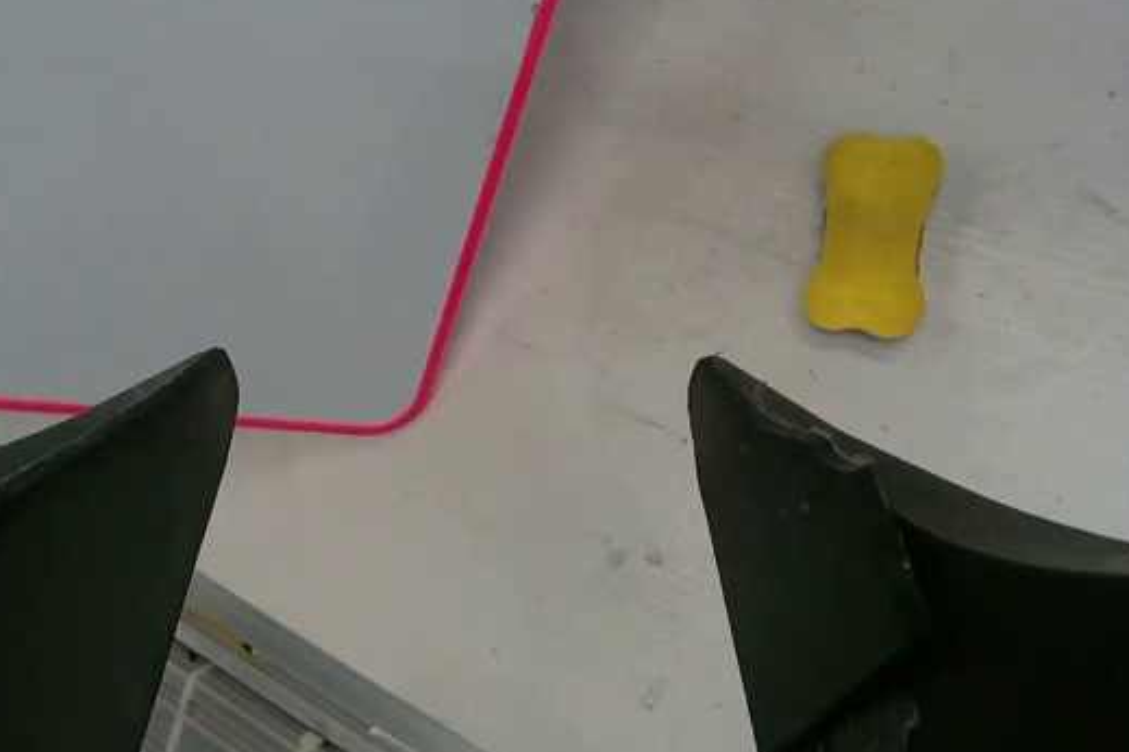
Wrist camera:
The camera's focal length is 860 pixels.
Operator: Work out how far the object at (301, 700) is from the camera's viewpoint.
Robot: Approx. 39.7 centimeters.
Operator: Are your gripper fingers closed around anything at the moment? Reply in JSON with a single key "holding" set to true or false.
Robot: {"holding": false}
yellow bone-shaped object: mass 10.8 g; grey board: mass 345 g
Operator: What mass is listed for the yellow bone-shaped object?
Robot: 10.8 g
Operator: How far off is the eraser at (875, 233) from whoever took this picture?
Robot: Approx. 30.1 centimeters.
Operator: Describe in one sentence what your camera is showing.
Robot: Two dark gripper fingers reach over a scuffed whitish surface holding a yellow bone-shaped object and a grey board with a pinkish-red edge.
